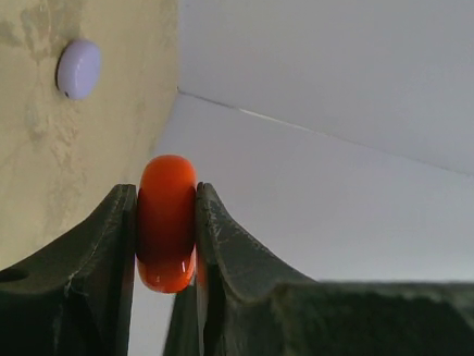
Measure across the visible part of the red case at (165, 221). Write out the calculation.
Actual size ≈ 4.6 cm
Edge pixels: (164, 291), (167, 155)
Size in the image = sqrt((167 - 164)^2 + (291 - 155)^2) = 136 px
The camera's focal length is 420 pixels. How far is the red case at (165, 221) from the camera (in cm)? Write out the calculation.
Depth = focal length * actual size / size in the image = 420 * 4.6 / 136 = 14.2 cm
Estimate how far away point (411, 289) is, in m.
0.033
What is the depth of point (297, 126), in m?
0.911
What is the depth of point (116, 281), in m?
0.095
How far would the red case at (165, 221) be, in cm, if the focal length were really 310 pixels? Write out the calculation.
Depth = focal length * actual size / size in the image = 310 * 4.6 / 136 = 10.5 cm
